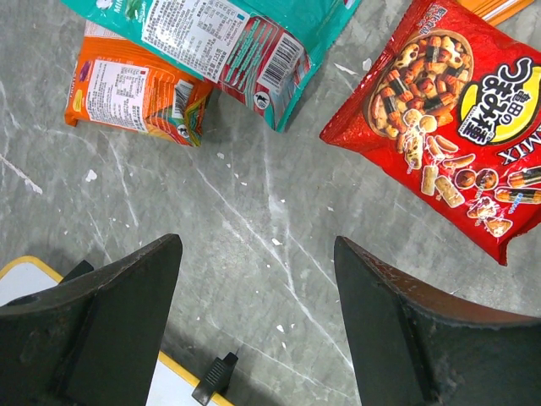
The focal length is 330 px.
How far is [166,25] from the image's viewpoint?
21.7cm

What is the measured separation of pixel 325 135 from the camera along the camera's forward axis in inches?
8.97

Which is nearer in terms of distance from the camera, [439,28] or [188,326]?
[439,28]

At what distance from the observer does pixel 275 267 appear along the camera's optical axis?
0.840ft

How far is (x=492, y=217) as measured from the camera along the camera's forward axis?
0.622 ft

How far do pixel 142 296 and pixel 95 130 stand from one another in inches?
10.00

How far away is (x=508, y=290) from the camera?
0.209m

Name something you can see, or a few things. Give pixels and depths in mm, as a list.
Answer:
- orange pack [136, 89]: 240 mm
- red pack [448, 111]: 189 mm

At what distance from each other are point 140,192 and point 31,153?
14.0 cm

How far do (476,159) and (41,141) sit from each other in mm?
376

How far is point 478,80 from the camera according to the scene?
0.188 m

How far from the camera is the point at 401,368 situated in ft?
0.249

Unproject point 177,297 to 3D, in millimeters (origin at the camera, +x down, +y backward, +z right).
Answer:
(79, -283, -79)

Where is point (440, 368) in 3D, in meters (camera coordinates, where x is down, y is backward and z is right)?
(0.030, -0.060, 0.031)

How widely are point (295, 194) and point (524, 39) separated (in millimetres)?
175

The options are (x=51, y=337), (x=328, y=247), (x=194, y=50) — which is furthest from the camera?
(x=328, y=247)

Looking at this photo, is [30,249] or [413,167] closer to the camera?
[413,167]

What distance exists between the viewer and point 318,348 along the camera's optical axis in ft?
0.810
